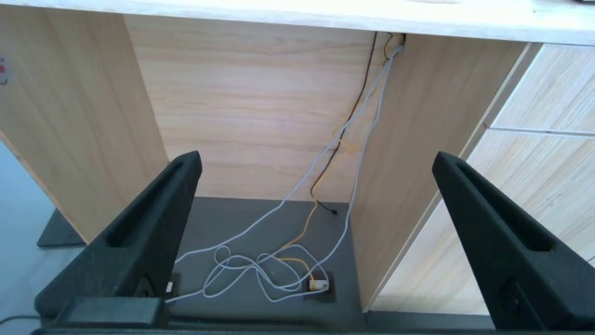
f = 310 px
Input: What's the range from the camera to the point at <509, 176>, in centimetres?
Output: The estimated depth of the point at <509, 176> from the camera is 51.1 cm.
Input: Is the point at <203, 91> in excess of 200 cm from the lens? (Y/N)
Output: N
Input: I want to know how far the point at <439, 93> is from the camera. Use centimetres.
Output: From the viewpoint of this photo, the point at <439, 93> is 61.7 cm away.
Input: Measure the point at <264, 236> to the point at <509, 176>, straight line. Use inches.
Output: The 3D distance between the point at <264, 236> and the point at <509, 176> comes to 35.6 in.
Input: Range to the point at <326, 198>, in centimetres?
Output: Along the camera's viewing axis, the point at <326, 198> is 134.9 cm out.
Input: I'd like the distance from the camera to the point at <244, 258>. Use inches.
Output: From the viewpoint of this photo, the point at <244, 258> is 46.4 in away.
